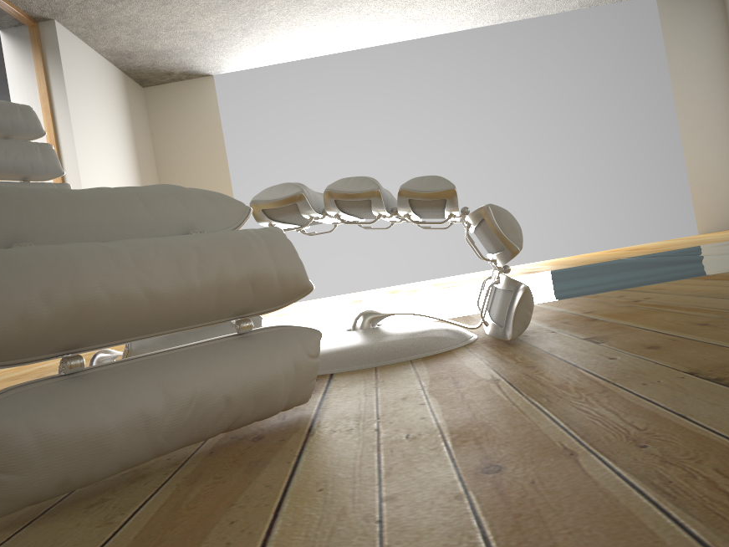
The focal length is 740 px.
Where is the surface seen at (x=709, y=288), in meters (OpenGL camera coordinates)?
(0.95, -0.04, -2.07)

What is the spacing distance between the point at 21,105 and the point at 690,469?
2450mm

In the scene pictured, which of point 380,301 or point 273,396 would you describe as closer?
point 273,396

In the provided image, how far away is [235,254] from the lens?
3.41 ft

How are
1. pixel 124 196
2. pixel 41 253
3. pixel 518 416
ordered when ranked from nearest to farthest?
pixel 41 253
pixel 518 416
pixel 124 196

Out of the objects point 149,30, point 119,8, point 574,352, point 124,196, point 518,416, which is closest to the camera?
point 518,416

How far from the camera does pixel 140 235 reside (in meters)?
1.06

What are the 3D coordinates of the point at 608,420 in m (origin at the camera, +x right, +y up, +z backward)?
(0.27, -0.16, -0.82)

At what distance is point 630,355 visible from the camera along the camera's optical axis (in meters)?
1.20

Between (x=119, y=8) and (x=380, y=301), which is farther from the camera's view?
(x=119, y=8)

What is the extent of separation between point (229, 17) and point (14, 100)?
1.92 meters

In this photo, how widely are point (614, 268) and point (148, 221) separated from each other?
3190 millimetres

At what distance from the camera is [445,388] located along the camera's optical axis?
46.8 inches

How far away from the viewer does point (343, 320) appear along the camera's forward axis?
3.34 m

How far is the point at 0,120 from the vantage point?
2.36m

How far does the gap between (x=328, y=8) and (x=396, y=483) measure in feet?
19.8

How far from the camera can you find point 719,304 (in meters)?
1.67

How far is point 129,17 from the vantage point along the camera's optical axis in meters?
5.69

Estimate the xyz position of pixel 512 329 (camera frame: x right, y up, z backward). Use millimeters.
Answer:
(305, -116, -1536)

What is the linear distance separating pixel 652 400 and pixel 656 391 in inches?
1.9

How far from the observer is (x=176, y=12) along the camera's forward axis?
5.74m

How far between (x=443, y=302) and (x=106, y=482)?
103 inches

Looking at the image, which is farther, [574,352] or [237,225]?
[574,352]
